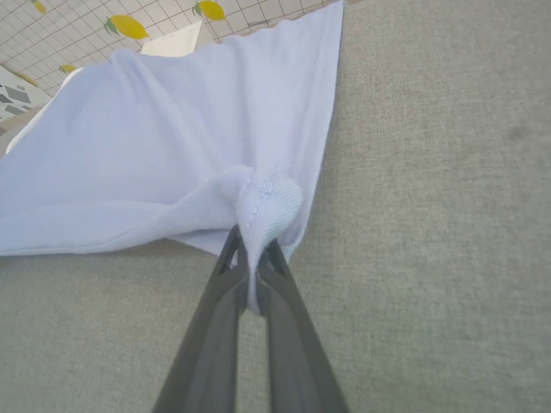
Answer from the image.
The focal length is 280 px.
Question: Check whether the distance from the camera to the surface at (101, 70) is below 9 inches. Answer yes or no.
Answer: No

Question: Checking: how far is the surface at (461, 18) from my camera right now?
Answer: 7.9 inches

Question: closer one? the surface at (508, 127) / the surface at (144, 289)
Answer: The surface at (508, 127)

Question: The surface at (136, 65) — depth?
Answer: 11.5 inches

Question: Need to know the nearer one: the surface at (414, 65) or the surface at (69, 96).
Answer: The surface at (414, 65)

